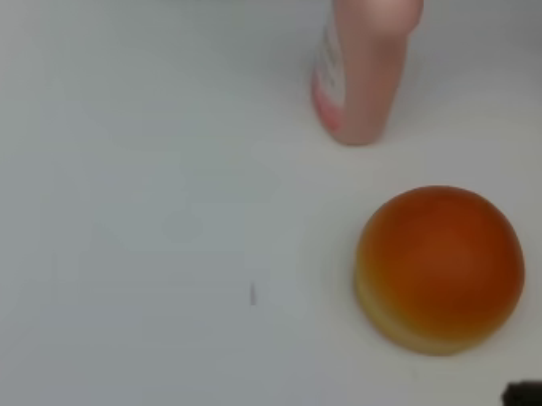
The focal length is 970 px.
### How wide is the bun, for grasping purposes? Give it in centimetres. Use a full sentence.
The span of the bun from edge to edge is 6.5 cm.

